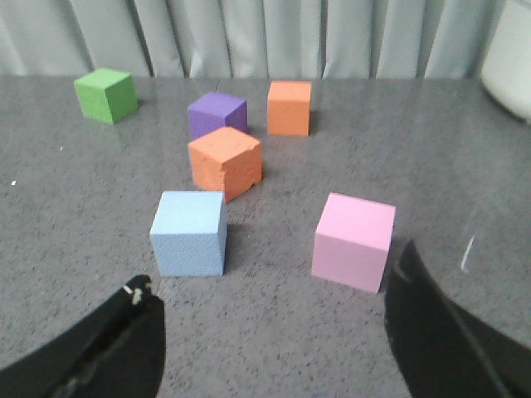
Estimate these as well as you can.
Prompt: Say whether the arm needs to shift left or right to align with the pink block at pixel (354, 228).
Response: Right

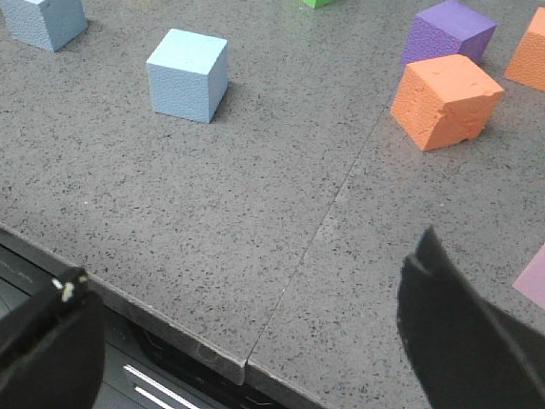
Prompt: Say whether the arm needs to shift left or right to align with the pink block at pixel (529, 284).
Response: Right

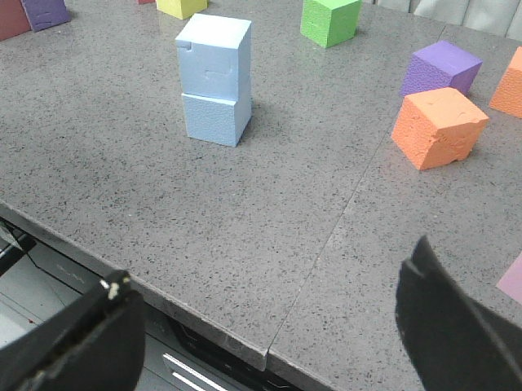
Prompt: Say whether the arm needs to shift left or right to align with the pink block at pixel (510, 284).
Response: Right

